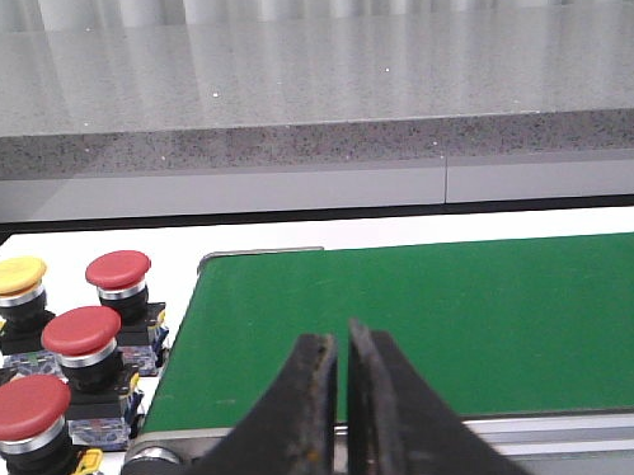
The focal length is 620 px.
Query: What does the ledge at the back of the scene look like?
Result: Speckled grey, like granite
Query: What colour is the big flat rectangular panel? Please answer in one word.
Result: Green
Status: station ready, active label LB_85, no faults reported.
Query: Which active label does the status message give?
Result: LB_85
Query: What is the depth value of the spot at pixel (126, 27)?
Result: The distance between the lens and the spot at pixel (126, 27) is 107.9cm.
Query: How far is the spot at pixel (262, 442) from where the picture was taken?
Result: Measured from the camera, the spot at pixel (262, 442) is 7.5cm away.
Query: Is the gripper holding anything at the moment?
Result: No, the gripper doesn't appear to be holding anything.
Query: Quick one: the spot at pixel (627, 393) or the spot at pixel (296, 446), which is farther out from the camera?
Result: Of the spot at pixel (296, 446) and the spot at pixel (627, 393), the more remote from the camera is the spot at pixel (627, 393).
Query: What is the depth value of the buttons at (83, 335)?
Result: The buttons at (83, 335) is at a depth of 32.1cm.
